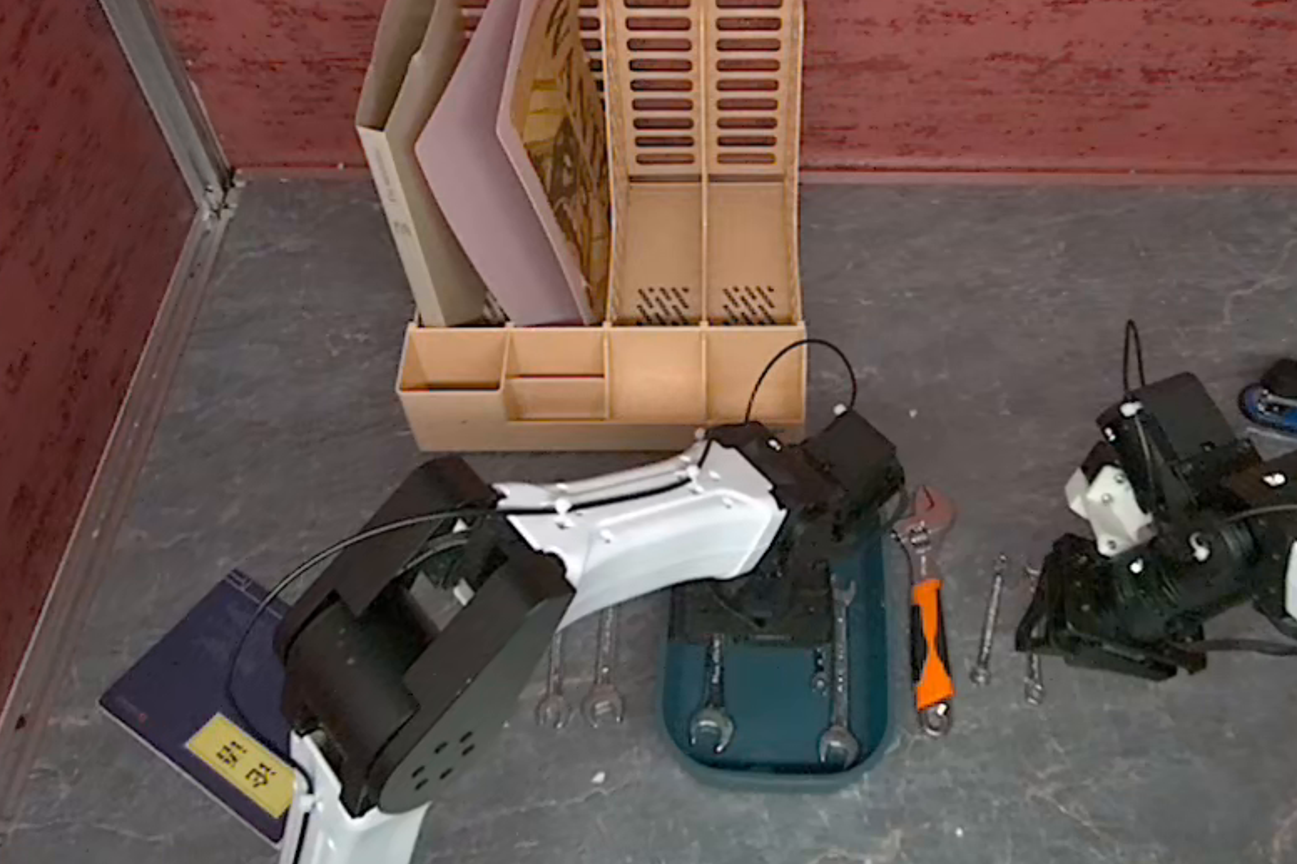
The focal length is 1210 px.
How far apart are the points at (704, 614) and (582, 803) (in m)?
0.16
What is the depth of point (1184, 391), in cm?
69.1
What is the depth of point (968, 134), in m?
1.23
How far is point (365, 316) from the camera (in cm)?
112.5
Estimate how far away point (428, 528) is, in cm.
52.4
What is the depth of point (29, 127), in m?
0.96
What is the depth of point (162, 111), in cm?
117.5
